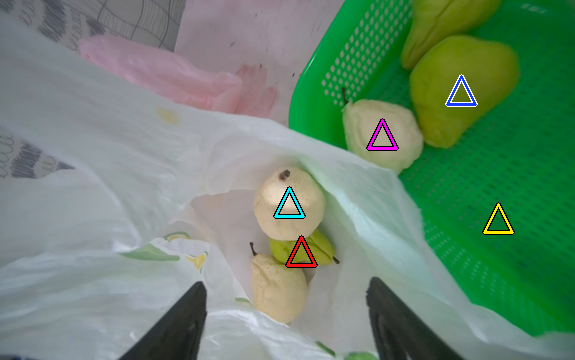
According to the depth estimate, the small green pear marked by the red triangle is 246 millimeters from the camera.
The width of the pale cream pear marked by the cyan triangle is 72 millimeters.
